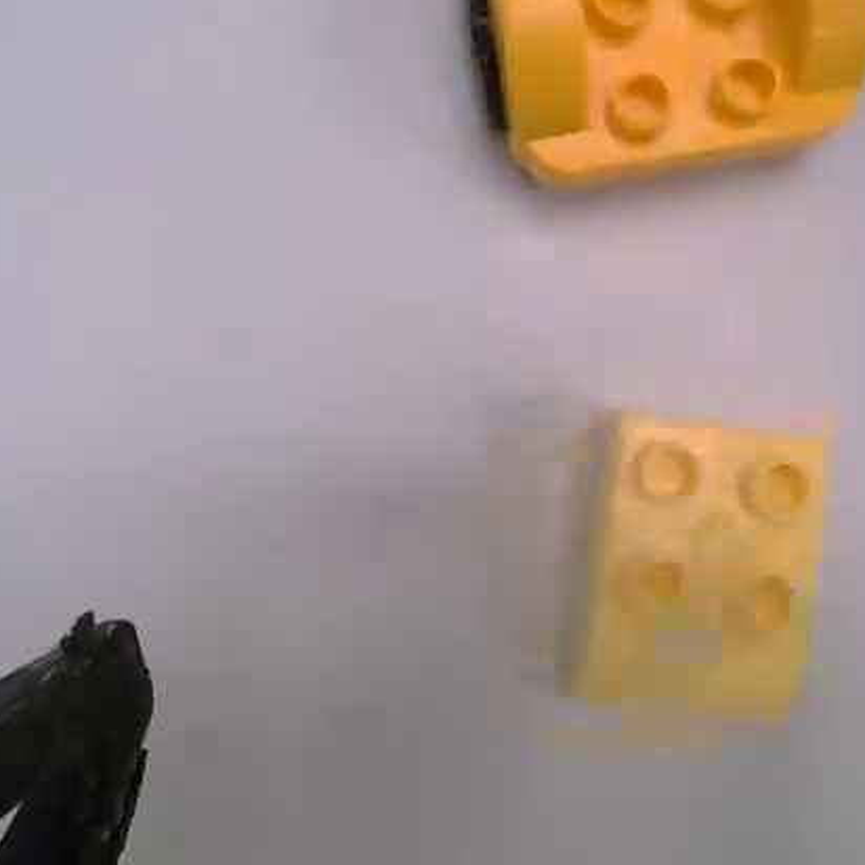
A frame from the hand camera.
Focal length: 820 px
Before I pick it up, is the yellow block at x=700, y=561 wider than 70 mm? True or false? false
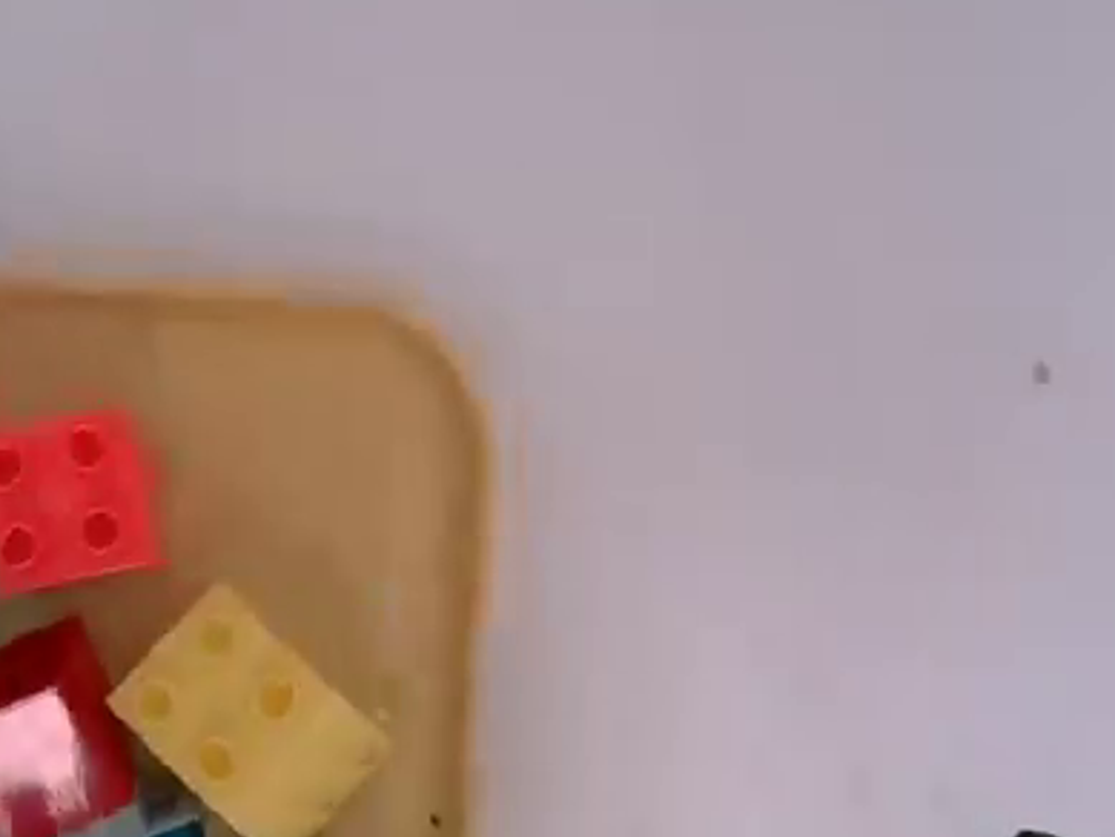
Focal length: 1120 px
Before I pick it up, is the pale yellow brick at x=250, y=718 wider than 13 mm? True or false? true
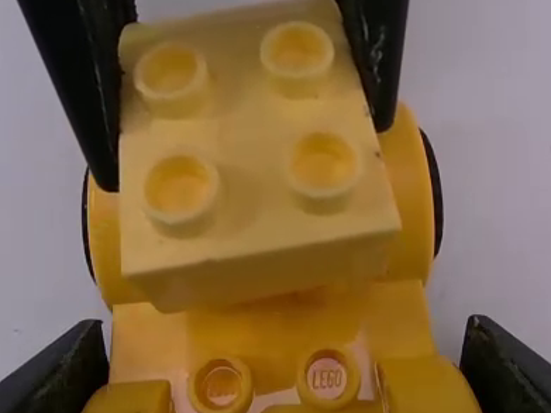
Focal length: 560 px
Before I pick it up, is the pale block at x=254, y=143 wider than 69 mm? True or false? false
